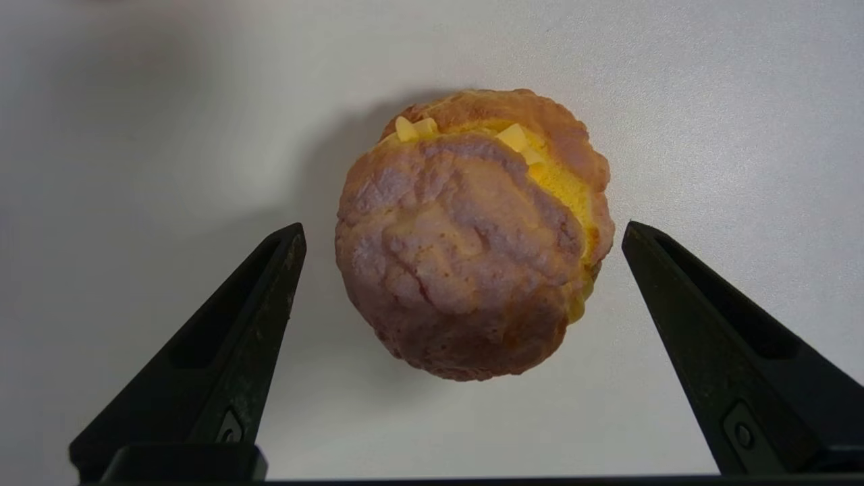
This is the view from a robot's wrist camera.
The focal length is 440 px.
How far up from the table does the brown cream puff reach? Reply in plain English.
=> Its top is 0.062 metres up.
